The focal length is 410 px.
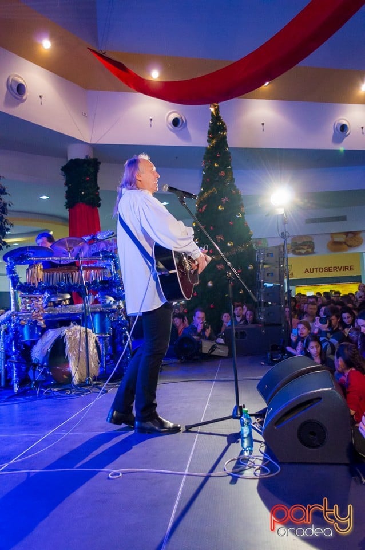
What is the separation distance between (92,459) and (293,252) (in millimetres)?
14742

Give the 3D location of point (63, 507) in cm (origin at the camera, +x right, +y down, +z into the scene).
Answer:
(-49, 96, 169)

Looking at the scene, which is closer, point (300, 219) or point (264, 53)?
point (264, 53)

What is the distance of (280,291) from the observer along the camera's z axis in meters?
7.87

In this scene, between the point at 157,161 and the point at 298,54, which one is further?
the point at 157,161

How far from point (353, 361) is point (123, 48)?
28.7 feet

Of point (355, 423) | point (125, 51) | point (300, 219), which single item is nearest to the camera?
point (355, 423)

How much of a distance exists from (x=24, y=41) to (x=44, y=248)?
5.10 m

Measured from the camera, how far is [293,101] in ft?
36.2

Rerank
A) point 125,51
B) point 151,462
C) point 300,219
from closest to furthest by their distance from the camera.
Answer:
point 151,462, point 125,51, point 300,219

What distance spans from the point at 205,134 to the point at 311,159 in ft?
11.7

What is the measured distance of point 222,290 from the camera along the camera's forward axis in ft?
29.0

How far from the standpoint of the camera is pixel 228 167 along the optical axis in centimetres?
917

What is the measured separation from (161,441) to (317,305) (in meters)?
7.47

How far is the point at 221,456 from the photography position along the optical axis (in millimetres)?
2197

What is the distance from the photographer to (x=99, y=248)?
571 centimetres

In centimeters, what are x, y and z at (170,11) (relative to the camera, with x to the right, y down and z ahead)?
(-23, -516, 800)

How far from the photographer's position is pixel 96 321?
5.32 metres

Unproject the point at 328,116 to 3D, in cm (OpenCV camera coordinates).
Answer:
(396, -432, 1111)

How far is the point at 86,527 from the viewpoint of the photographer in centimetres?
153

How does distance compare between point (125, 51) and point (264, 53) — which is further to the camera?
point (125, 51)

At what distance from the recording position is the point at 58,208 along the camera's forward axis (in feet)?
43.4

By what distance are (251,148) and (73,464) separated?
9836 millimetres
